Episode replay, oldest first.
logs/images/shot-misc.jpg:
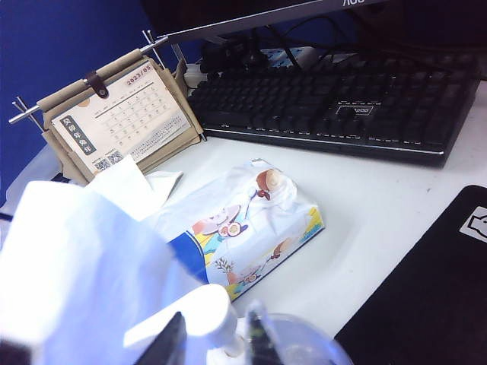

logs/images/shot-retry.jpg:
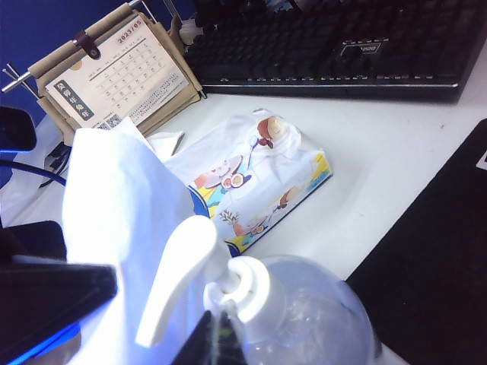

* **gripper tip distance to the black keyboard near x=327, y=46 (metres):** 0.37
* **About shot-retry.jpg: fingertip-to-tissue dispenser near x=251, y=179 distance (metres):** 0.19
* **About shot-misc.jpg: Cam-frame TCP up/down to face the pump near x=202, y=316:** down
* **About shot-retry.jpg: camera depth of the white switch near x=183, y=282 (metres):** 0.10
